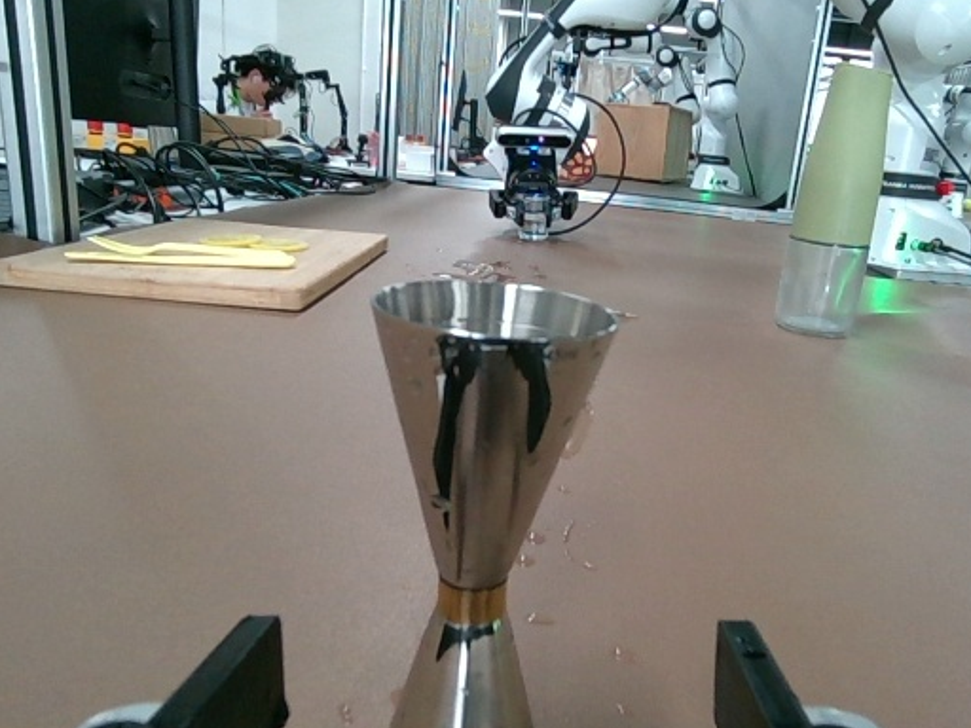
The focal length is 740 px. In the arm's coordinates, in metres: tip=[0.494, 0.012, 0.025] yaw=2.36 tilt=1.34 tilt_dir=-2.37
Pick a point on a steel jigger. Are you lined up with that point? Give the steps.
Steel jigger: pixel (482, 516)
Where the gripper would land, going straight down: (503, 632)
Error right in the image ~ -0.006 m
Error up in the image ~ -0.011 m (measured parallel to the ground, though from here the point appears above the landing spot)
Image right, in the arm's axes = (cos(yaw), sin(yaw)) = (cos(2.36), sin(2.36)) = (-0.710, 0.704)
Image up, in the arm's axes = (-sin(yaw), cos(yaw)) = (-0.704, -0.710)
Move = error right * image right + error up * image up = -0.006 * (-0.710, 0.704) + (-0.011) * (-0.704, -0.710) = (0.012, 0.004) m
New position = tip + move = (0.494, 0.012) + (0.012, 0.004) = (0.506, 0.016) m
Distance to move = sqrt(0.012**2 + 0.004**2) = 0.013 m
Lined up (within 0.02 m)? 0.013 < 0.02, so yes
